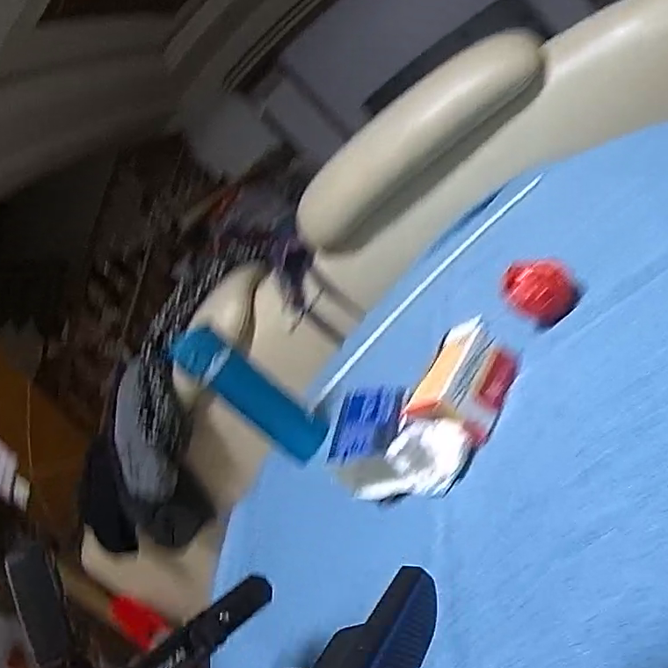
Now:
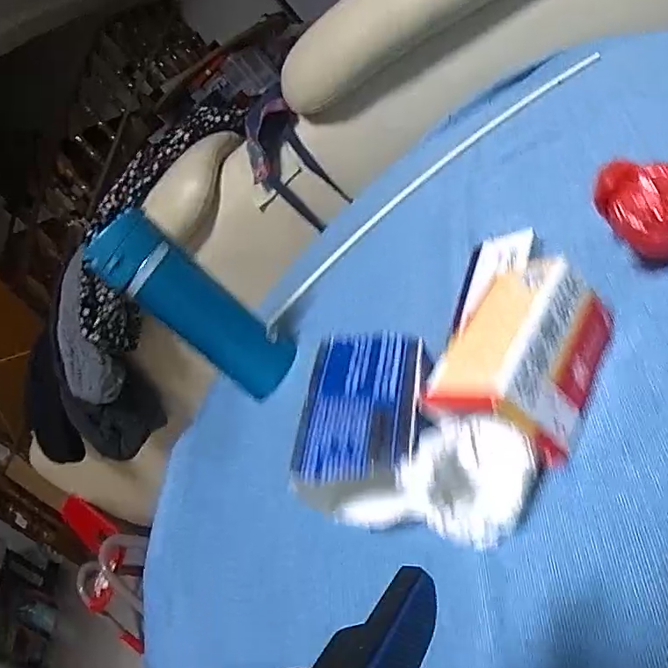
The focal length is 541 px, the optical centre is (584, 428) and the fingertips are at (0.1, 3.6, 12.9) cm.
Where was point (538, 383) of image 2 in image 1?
[464, 395]
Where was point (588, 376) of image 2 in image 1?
[500, 392]
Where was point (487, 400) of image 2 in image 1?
[432, 405]
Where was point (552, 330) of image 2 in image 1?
[473, 366]
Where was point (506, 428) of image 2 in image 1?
[450, 424]
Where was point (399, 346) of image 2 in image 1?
[394, 393]
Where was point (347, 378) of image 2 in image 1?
[362, 412]
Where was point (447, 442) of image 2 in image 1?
[416, 433]
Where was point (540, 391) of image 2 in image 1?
[465, 399]
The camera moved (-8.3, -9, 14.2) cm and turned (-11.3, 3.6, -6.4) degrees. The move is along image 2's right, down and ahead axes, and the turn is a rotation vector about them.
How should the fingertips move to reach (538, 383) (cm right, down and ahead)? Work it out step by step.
Match in image 1: (464, 395)
Lens distortion: small
Without the rotation = (464, 395) rotated by (11.3, -3.6, 6.4) degrees = (434, 268)
Shift in y = 268 - 383 = -115 px
Pixels from centre = 268 - 428 = -160 px
Depth = (focal length × move down - pixels from centre × move ahead) / shift = (541 × (-9) - (-160) × 14.2) / (-115) = (-4869 - (-2272)) / (-115) = -2597 / (-115) = 22.6 cm
Right of the camera = (x - centre x) × depth / focal length = (538 - 584) × 22.6 / 541 = -1.9 cm
Down from the camera = (y - centre y) × depth / focal length = (383 - 428) × 22.6 / 541 = -1.9 cm
Offset = (right, down, depth) - fingertips = (-1.9, -1.9, 22.6) - (0.1, 3.6, 12.9) = (-2.0, -5.5, 9.7) cm
Would the fingertips close on that exact spot? no
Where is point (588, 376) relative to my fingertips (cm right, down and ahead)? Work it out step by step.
Match in image 1: (500, 392)
Lens distortion: small
Without the rotation = (500, 392) rotated by (11.3, -3.6, 6.4) degrees = (472, 269)
Shift in x = 472 - 588 = -116 px
Pixels from centre = 472 - 584 = -112 px
Depth = (focal length × move right - pixels from centre × move ahead) / shift = (541 × (-8.3) - (-112) × 14.2) / (-116) = (-4490.3 - (-1590.4)) / (-116) = -2899.9 / (-116) = 25.0 cm
Right of the camera = (x - centre x) × depth / focal length = (588 - 584) × 25.0 / 541 = 0.2 cm
Down from the camera = (y - centre y) × depth / focal length = (376 - 428) × 25.0 / 541 = -2.4 cm
Offset = (right, down, depth) - fingertips = (0.2, -2.4, 25.0) - (0.1, 3.6, 12.9) = (0.1, -6.0, 12.1) cm
Would the fingertips close on that exact spot? no
